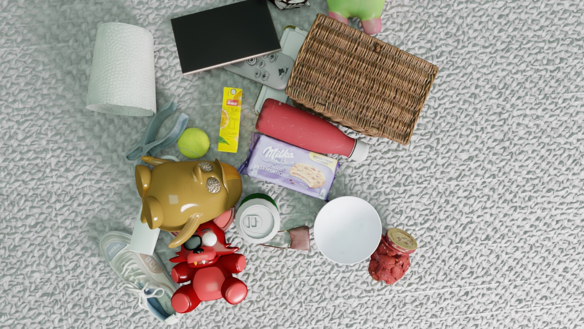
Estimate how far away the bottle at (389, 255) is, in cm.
91.0
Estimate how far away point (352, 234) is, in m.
0.871
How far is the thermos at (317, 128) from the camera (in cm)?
86.9
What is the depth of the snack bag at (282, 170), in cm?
90.5
